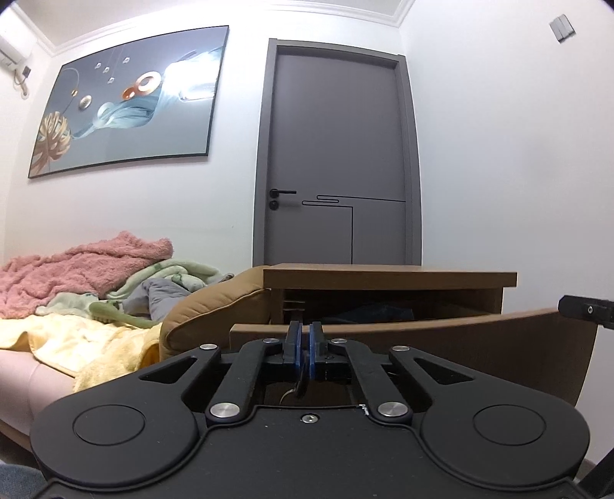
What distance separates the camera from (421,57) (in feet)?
4.380

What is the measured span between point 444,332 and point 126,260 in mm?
1039

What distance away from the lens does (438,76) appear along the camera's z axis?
1206mm

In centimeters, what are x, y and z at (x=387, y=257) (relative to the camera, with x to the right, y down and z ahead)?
(43.4, 0.2, 160.7)

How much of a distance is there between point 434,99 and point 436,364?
162.9cm

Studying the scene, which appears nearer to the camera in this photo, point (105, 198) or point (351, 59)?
point (105, 198)

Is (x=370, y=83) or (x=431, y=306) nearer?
(x=431, y=306)

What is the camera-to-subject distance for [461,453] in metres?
0.041

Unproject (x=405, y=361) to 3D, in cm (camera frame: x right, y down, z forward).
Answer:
(3.1, 3.4, 8.7)

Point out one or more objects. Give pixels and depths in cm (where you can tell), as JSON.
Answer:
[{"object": "brown wooden nightstand", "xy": [383, 276], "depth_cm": 37.2}, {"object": "metal ring", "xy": [301, 384]}, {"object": "grey door", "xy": [337, 153], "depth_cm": 156.2}]

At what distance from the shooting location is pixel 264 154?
1.442 meters

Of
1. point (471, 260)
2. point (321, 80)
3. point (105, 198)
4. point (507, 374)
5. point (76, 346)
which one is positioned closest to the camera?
point (507, 374)

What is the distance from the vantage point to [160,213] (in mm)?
1394

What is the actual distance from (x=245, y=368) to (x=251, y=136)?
1565 mm

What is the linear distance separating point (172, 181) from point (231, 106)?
0.536m

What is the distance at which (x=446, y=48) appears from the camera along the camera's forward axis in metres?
1.075

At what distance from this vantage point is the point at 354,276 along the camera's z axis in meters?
0.369

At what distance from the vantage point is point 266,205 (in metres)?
1.471
